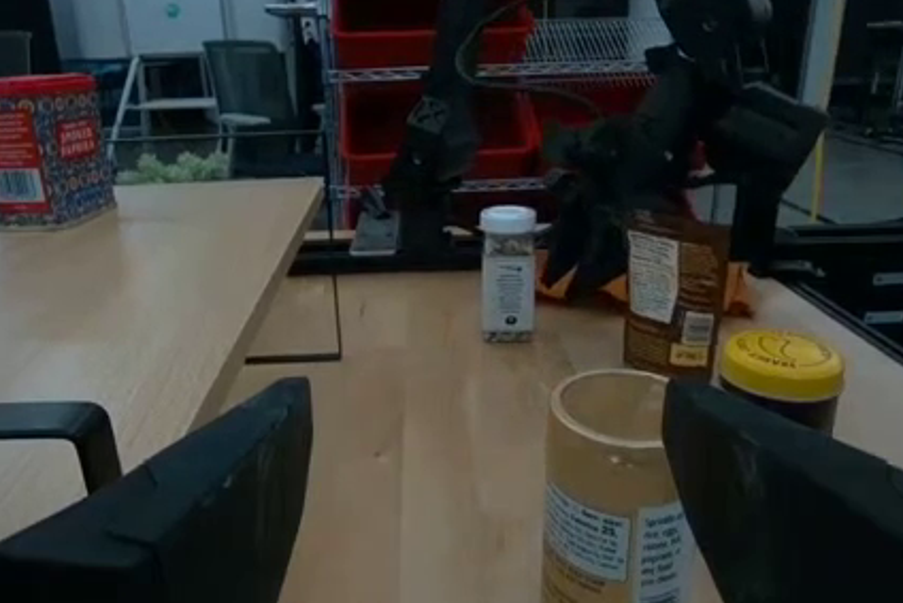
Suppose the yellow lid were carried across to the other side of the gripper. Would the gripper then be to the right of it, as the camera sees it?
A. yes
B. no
A. yes

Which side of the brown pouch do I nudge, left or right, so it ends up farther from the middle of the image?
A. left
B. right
A. left

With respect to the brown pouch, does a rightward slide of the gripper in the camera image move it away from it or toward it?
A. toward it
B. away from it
A. toward it

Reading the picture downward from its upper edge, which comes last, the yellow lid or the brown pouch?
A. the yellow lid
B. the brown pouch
A. the yellow lid

